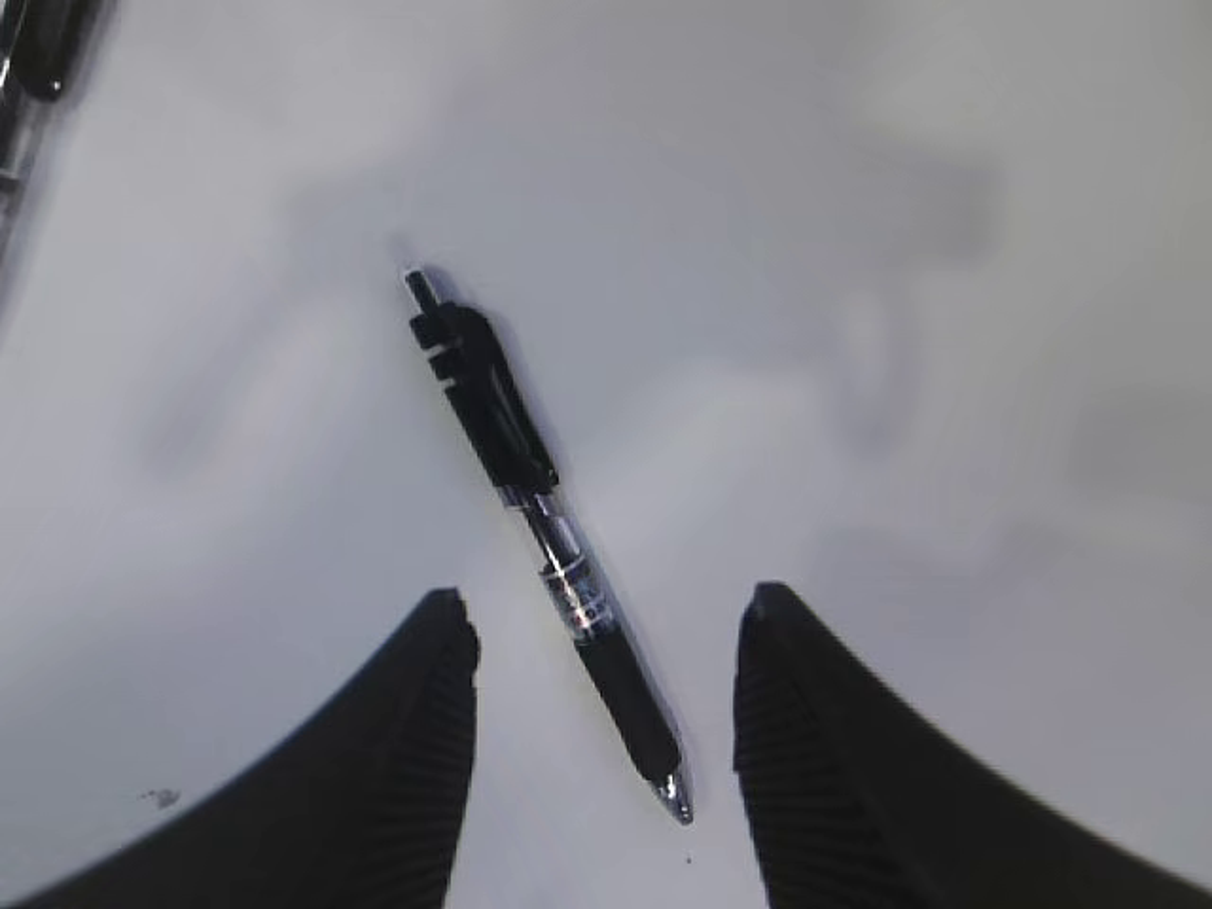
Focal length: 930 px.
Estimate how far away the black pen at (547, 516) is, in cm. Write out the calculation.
Real size ≈ 14.0 cm
Edges: (425, 277), (689, 793)
Apparent size = sqrt((689 - 425)^2 + (793 - 277)^2) = 580 px
Distance from the camera = focal length * real size / apparent size = 930 * 14.0 / 580 = 22.4 cm
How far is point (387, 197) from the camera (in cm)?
21.0
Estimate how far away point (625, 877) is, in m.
0.237
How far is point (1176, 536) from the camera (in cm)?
23.9
